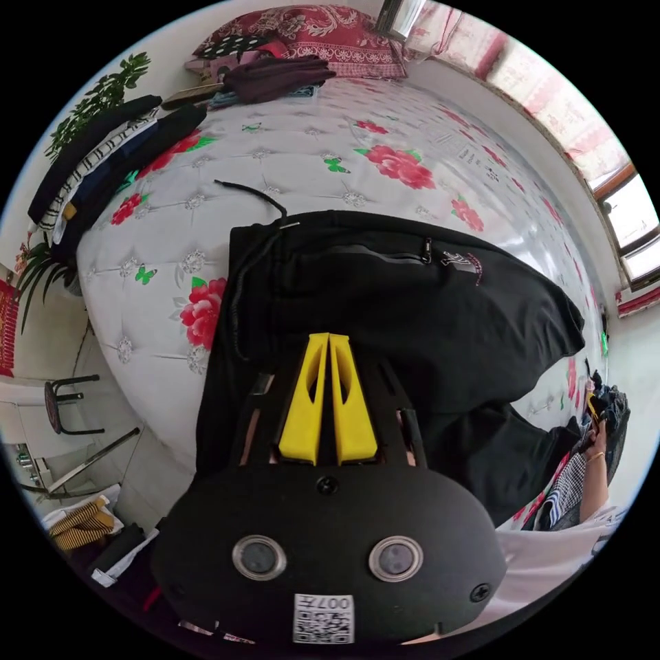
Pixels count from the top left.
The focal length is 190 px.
Please give distance of the point at [438, 276] from the black pants at [426, 323]. Answer: 6.1 cm
Using depth, how far is the point at [435, 345] from the point at [388, 353]? Answer: 5.5 cm
Is the point at [454, 221] or is the black pants at [426, 323] the farther one from the camera? Answer: the point at [454, 221]
what depth is the point at [467, 417] at Answer: 17.7 cm
Can you estimate how far the point at [454, 221] is from the point at [202, 336]? Answer: 40.2 cm
What distance is the point at [435, 345] from the camera at? Answer: 18.2 cm
What distance is the point at [357, 242] from the camera at? Answer: 19.5 cm
What's the camera depth reading for the point at [438, 276]? Answer: 19.6 cm
